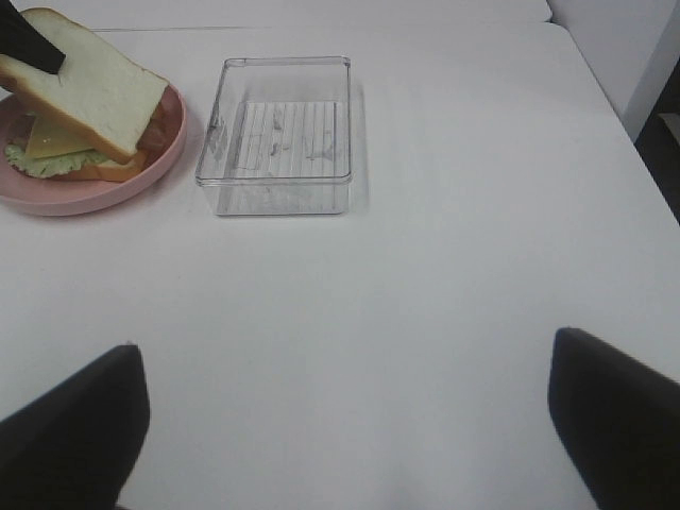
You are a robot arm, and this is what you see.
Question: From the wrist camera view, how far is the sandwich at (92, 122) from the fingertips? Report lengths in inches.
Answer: Around 16.3 inches, I'd say.

